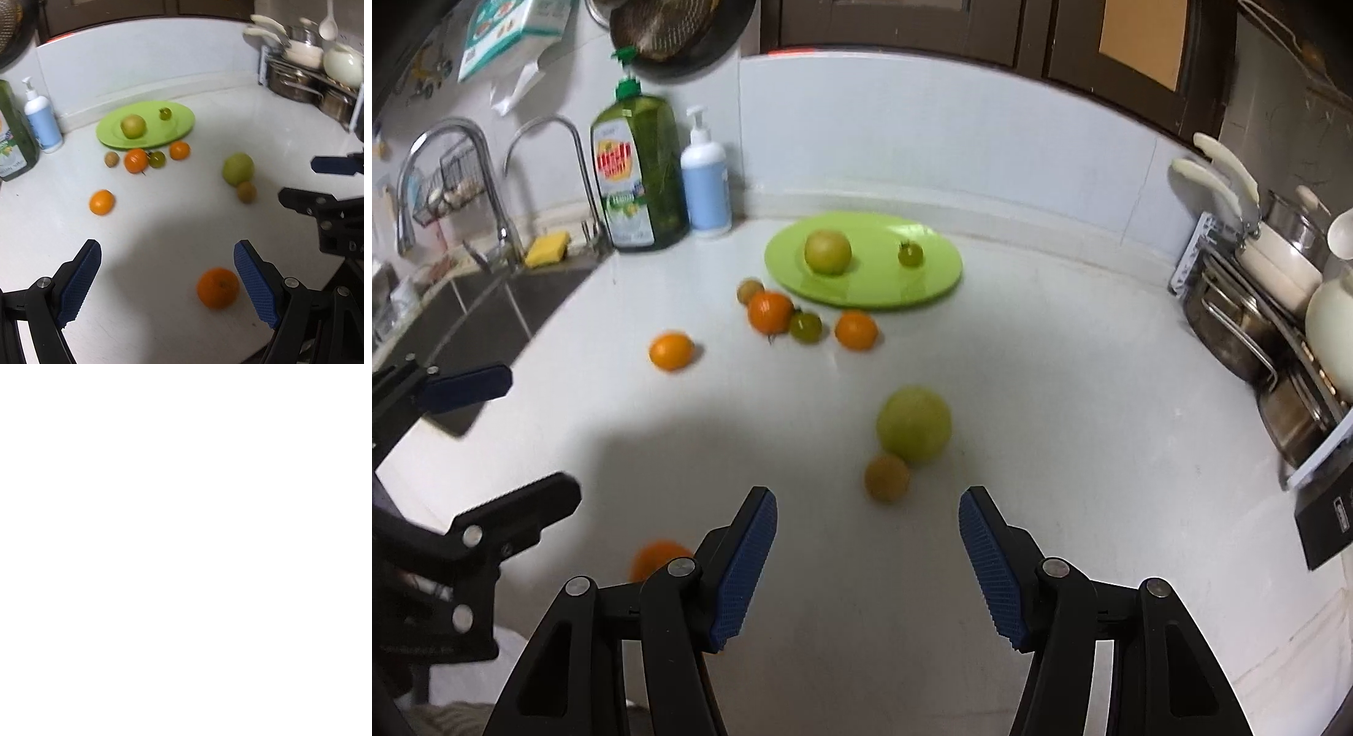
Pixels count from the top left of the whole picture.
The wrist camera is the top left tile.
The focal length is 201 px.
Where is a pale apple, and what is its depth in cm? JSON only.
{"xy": [133, 126], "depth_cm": 38.1}
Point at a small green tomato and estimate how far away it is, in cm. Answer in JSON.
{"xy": [165, 113], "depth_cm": 44.1}
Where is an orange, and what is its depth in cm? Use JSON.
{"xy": [218, 288], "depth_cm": 16.4}
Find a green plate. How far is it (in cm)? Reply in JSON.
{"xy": [179, 128], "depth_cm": 40.5}
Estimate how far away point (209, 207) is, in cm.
27.5
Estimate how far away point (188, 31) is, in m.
0.448
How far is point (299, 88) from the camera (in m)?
0.512
